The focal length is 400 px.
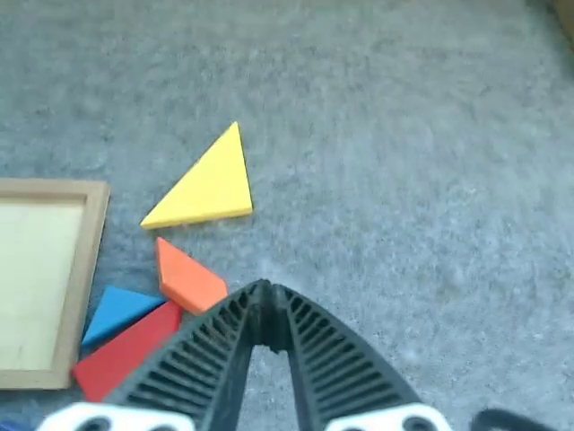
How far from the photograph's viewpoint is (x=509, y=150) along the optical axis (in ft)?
0.945

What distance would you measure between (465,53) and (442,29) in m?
0.030

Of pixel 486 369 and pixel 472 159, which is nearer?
pixel 486 369

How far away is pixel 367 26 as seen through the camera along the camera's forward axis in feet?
1.091

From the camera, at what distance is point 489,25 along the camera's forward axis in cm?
34.1

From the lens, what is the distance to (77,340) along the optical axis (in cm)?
21.6

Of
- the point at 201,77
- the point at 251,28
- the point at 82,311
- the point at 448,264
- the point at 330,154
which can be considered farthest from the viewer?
the point at 251,28

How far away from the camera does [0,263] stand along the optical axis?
0.231 metres

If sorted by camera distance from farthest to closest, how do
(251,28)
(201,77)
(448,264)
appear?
(251,28)
(201,77)
(448,264)

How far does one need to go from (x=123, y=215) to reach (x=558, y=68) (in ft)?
1.136

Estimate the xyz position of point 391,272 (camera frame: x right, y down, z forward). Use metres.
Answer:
(0.057, 0.034, 0.245)

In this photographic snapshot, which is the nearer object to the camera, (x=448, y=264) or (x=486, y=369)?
(x=486, y=369)

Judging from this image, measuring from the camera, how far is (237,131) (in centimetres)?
27.7

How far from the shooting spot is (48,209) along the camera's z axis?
246 mm

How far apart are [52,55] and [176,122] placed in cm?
11.3

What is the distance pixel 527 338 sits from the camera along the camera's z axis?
23.4 centimetres

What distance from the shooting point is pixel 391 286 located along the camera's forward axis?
24.1 centimetres

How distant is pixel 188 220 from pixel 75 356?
0.094 m

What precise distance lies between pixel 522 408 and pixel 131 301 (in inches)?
8.63

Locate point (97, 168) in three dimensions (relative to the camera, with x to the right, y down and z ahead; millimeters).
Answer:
(-129, -31, 263)

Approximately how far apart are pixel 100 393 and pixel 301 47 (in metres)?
0.269

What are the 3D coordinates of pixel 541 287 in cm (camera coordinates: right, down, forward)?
(14.9, 4.4, 24.7)
